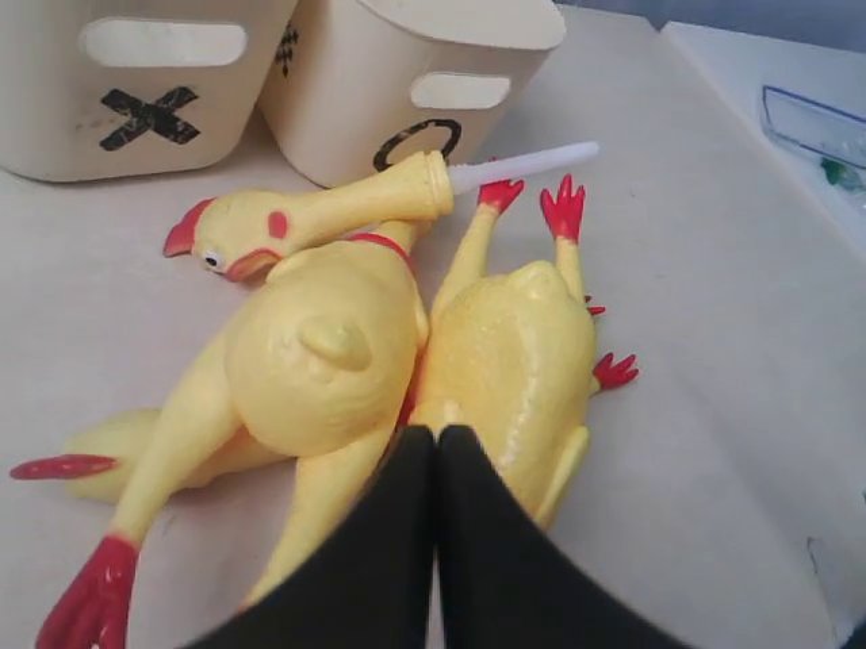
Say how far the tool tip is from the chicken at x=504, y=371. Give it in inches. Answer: 6.7
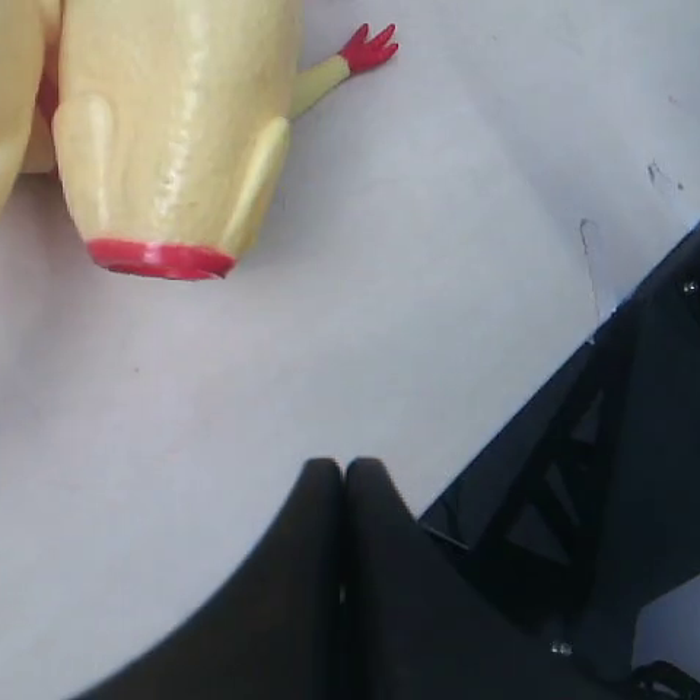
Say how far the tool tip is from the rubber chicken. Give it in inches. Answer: 6.3
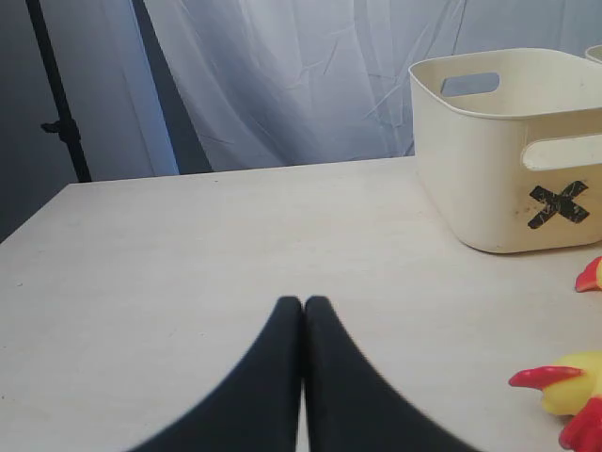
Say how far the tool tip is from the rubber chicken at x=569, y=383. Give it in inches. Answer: 8.7
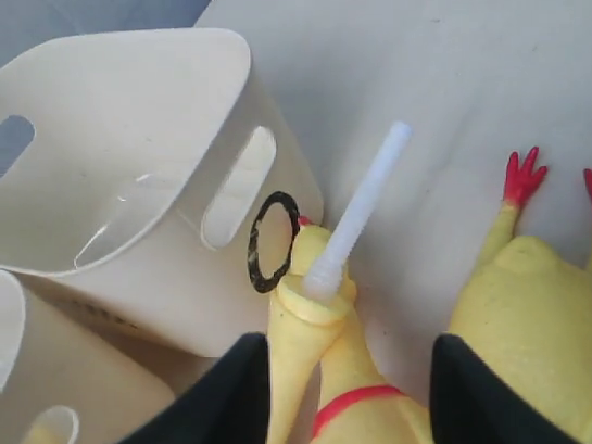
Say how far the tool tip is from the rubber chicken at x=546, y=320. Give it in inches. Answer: 5.6
